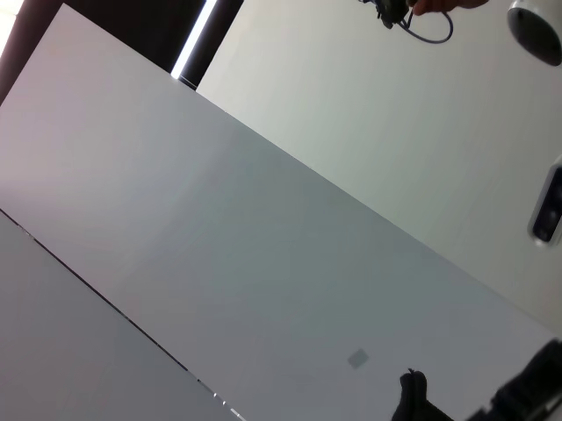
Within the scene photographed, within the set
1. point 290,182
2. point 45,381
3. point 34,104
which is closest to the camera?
point 45,381

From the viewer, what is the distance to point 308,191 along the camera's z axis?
2.703 ft

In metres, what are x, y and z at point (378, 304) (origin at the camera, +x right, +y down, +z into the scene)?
(0.152, 0.134, 0.783)

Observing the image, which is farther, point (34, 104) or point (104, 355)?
point (34, 104)

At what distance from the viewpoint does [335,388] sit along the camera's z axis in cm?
79.2

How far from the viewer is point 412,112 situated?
196.5 cm

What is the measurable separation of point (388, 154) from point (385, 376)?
1305mm

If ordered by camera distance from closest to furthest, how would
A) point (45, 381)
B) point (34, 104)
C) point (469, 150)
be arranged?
point (45, 381) → point (34, 104) → point (469, 150)

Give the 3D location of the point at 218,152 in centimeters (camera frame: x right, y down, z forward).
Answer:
(-9.3, -10.0, 87.2)

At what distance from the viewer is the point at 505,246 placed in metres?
1.810

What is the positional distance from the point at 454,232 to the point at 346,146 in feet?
1.653

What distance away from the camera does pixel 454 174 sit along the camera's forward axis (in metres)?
1.891

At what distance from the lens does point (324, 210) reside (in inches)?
32.08

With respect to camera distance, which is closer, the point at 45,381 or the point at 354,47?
the point at 45,381

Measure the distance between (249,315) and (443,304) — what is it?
0.948 ft

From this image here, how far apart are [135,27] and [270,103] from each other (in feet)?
3.254

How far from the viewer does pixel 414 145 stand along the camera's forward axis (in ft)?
6.386

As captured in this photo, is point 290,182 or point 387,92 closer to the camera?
point 290,182

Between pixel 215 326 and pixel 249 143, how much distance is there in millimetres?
298

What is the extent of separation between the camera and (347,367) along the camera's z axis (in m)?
0.790

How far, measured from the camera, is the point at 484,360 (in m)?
0.742

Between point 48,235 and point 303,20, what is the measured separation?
1.544 m

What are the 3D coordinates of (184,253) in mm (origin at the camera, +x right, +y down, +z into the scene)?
(-147, 65, 871)
